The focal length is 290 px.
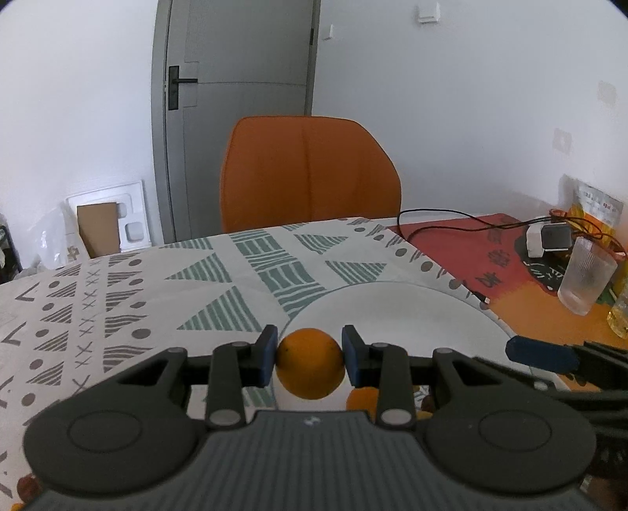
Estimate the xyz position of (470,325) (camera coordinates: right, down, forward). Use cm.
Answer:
(14.8, 5.9, 24.0)

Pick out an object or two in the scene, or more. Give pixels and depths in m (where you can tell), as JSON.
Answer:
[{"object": "red mat", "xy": [471, 252], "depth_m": 0.450}, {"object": "ribbed glass", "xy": [587, 275]}]

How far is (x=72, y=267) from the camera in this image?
30.9cm

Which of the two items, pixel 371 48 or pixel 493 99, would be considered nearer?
pixel 493 99

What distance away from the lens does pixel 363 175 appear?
738 millimetres

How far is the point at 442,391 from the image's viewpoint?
0.074m

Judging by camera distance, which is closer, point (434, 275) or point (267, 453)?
point (267, 453)

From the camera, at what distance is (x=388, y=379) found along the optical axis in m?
0.078

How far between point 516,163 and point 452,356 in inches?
32.11

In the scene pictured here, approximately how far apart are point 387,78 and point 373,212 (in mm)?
673

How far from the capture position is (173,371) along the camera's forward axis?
77mm

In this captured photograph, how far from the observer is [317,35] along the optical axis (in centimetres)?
130.4

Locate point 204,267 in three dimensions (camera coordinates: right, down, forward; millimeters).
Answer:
(-130, 5, 336)

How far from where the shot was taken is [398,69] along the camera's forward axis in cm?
92.3

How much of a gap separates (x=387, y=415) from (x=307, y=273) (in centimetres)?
28.4

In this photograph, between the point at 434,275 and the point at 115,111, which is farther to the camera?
the point at 115,111

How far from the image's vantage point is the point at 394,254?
39.4cm

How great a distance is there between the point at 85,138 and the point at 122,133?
0.212 meters
